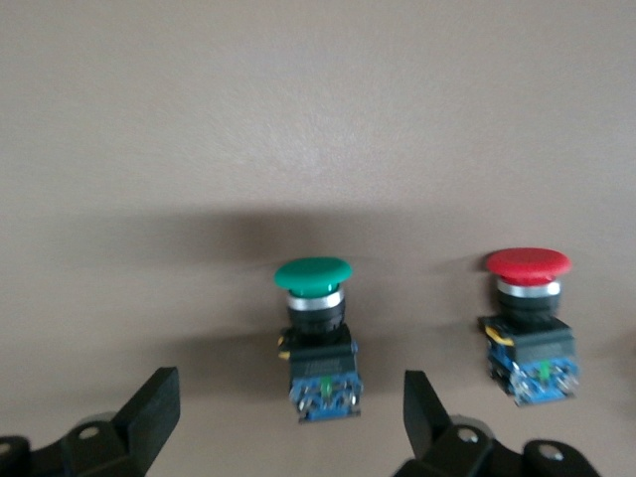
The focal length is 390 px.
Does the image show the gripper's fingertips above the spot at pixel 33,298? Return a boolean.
False.

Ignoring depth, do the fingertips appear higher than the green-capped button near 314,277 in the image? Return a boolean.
False.

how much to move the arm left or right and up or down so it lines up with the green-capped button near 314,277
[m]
The offset is 0.008 m right and 0.037 m up.

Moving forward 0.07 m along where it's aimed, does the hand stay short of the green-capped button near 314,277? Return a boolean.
False

